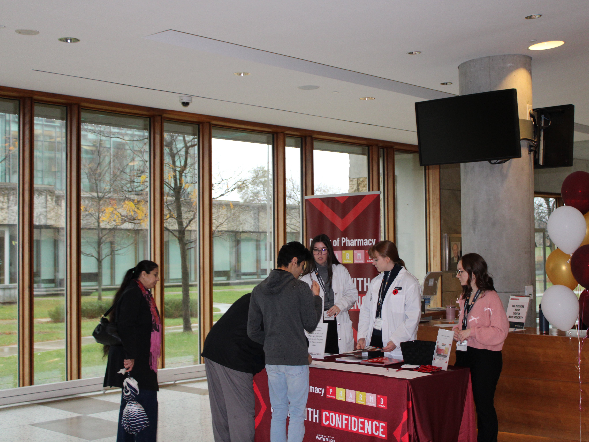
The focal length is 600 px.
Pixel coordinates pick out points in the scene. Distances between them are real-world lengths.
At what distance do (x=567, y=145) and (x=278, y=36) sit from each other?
10.4 ft

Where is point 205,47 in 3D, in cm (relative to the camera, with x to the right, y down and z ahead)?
(-83, -160, 557)

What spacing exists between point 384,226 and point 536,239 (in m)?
5.08

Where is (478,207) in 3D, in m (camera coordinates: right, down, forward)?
(1.87, -0.14, 6.04)

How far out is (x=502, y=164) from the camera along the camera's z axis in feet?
19.4

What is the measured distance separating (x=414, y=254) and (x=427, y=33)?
6395 millimetres

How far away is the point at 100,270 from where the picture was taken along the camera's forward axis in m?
7.58

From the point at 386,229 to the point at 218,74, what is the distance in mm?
5151

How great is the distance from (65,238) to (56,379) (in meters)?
1.68

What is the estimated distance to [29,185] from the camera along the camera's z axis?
275 inches

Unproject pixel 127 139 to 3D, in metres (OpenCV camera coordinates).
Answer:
(-2.17, -1.06, 7.86)

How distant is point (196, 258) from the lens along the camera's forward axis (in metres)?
8.44

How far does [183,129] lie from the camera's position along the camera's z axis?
841 cm

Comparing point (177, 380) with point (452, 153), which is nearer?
point (452, 153)

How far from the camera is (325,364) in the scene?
4266mm

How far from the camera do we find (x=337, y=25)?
5.06m

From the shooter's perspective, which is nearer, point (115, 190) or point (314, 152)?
point (115, 190)

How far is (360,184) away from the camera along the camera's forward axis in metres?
10.4

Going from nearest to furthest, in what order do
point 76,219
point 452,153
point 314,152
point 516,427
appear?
point 516,427, point 452,153, point 76,219, point 314,152

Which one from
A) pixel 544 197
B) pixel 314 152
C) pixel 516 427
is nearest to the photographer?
pixel 516 427

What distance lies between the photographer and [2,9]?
181 inches

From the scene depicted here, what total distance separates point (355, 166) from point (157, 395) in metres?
5.66
